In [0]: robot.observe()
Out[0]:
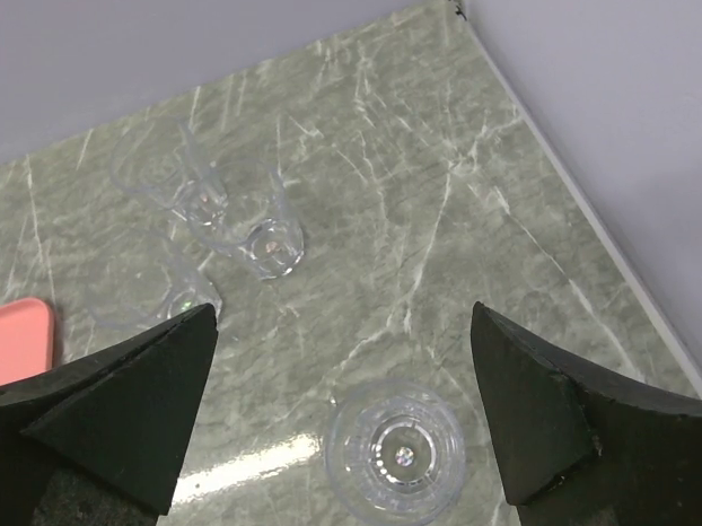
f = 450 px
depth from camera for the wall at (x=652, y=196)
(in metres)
about 0.334 metres
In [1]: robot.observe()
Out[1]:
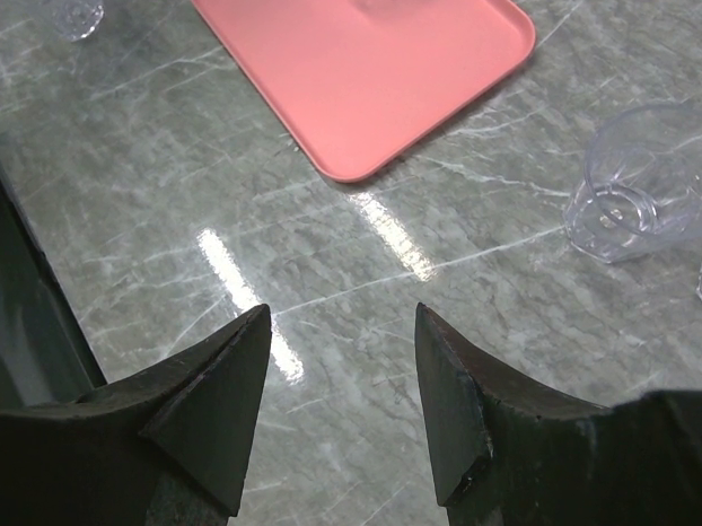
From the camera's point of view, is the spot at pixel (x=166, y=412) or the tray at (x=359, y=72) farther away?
the tray at (x=359, y=72)
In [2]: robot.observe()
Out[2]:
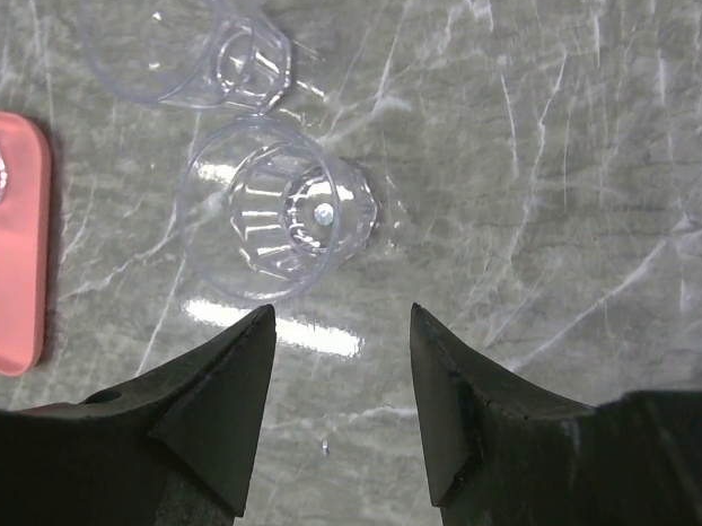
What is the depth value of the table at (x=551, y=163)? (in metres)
about 0.238 metres
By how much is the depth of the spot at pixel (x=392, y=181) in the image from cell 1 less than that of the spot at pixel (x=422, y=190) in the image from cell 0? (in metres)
0.058 metres
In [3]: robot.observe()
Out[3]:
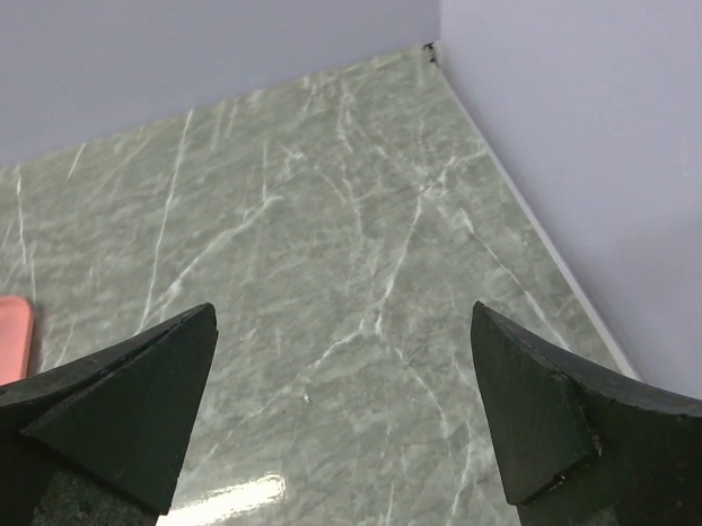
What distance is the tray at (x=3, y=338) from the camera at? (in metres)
about 0.456 metres
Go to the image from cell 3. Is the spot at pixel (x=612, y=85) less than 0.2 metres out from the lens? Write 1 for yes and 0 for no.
0
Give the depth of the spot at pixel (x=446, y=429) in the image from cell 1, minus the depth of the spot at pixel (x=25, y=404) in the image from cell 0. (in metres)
0.025 metres
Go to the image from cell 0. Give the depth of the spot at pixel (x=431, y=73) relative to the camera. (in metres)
about 0.491 metres
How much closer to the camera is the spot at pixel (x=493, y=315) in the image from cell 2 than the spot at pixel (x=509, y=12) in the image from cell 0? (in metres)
0.197 metres
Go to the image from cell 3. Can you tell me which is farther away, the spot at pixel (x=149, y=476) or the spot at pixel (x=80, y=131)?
the spot at pixel (x=80, y=131)
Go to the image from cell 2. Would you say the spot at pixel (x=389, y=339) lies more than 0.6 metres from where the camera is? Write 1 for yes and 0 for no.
0
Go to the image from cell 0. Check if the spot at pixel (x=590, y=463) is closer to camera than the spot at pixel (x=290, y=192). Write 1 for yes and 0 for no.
1
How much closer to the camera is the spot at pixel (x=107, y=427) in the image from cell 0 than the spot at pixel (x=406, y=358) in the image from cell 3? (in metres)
0.307 metres
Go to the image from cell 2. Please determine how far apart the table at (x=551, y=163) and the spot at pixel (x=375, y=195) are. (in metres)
about 0.101 metres
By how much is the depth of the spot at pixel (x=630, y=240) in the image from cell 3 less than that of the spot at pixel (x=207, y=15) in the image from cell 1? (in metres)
0.102 metres
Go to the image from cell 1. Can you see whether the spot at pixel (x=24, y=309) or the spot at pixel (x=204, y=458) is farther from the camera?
the spot at pixel (x=24, y=309)
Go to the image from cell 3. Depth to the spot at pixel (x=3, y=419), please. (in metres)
about 0.062 metres
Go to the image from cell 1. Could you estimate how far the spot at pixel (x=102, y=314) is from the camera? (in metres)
about 0.402 metres
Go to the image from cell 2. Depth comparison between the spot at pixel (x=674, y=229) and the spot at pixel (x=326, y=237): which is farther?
the spot at pixel (x=326, y=237)
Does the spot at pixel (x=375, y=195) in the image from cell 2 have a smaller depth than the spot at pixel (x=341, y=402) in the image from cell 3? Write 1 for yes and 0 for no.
1
